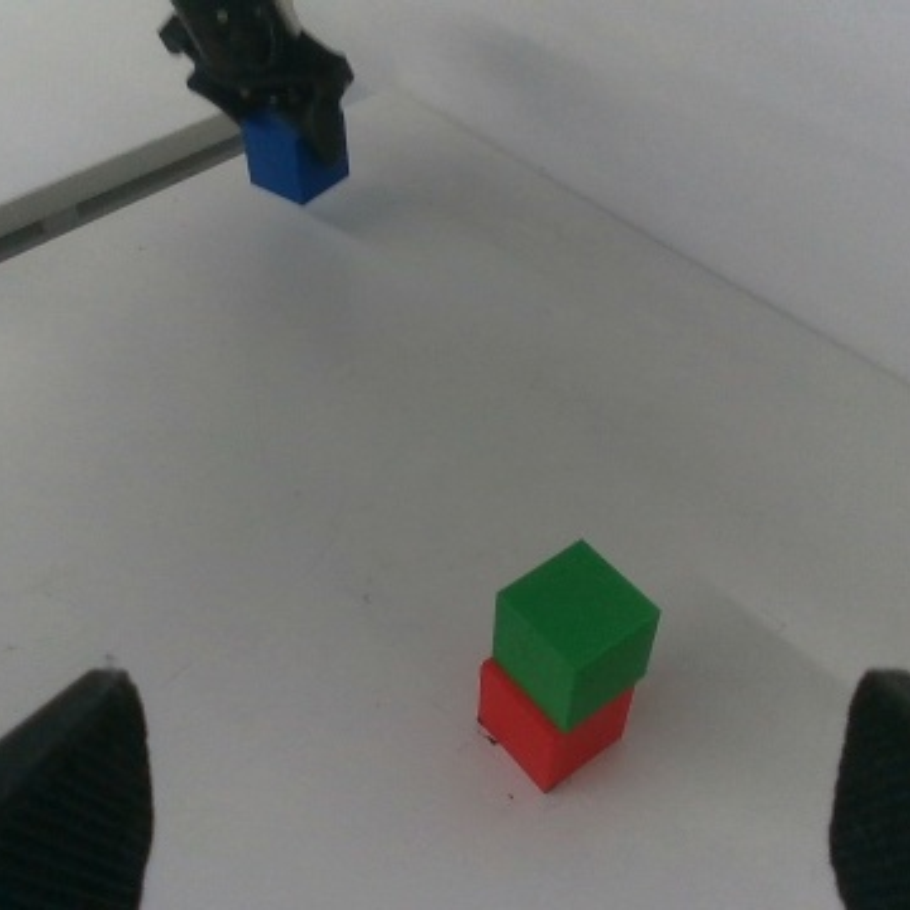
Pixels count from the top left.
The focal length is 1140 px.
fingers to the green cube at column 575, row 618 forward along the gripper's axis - 31.6cm.
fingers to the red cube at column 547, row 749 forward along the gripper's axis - 33.2cm.
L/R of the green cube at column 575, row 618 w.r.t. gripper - Right.
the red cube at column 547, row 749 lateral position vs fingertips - Right by 4.3cm.
